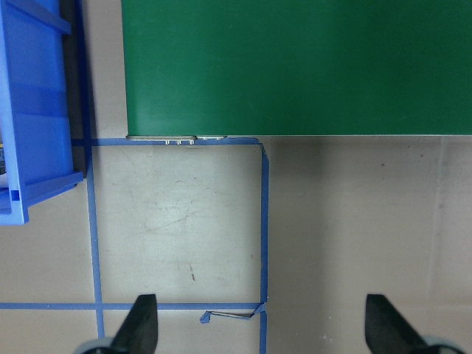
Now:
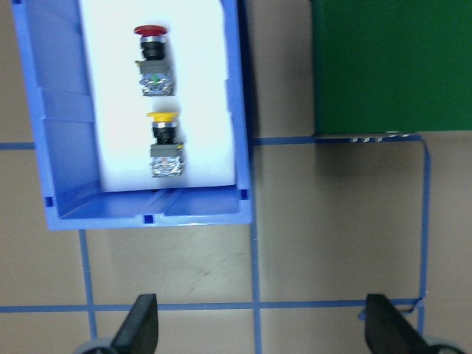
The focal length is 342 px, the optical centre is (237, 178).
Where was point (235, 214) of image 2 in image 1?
[7, 215]
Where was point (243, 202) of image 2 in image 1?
[15, 203]
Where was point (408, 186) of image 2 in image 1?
[247, 190]
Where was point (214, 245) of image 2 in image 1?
[53, 245]
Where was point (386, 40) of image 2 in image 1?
[191, 44]
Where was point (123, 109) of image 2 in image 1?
out of view
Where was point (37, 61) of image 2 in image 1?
out of view
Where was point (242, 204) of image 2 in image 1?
[13, 205]
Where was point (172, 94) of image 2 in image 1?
out of view
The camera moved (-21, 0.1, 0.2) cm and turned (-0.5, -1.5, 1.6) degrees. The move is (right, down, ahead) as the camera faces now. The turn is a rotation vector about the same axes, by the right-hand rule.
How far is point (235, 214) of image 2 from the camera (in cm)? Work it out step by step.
Match in image 1: (7, 215)
Lens distortion: small
With the camera's turn undone = (7, 215) rotated by (0.5, 1.5, -1.6) degrees = (21, 218)
Parallax in x = 21 - 235 = -214 px
Pixels from centre = 21 - 237 = -216 px
Depth = (focal length * move right - pixels from centre * move ahead) / parallax = (342 * (-21) - (-216) * 0.2) / (-214) = (-7182 - (-43.2)) / (-214) = -7138.8 / (-214) = 33.4 cm
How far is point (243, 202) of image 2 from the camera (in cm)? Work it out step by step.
Match in image 1: (15, 203)
Lens distortion: small
With the camera's turn undone = (15, 203) rotated by (0.5, 1.5, -1.6) degrees = (28, 206)
Parallax in x = 28 - 243 = -215 px
Pixels from centre = 28 - 237 = -209 px
Depth = (focal length * move right - pixels from centre * move ahead) / parallax = (342 * (-21) - (-209) * 0.2) / (-215) = (-7182 - (-41.8)) / (-215) = -7140.2 / (-215) = 33.2 cm
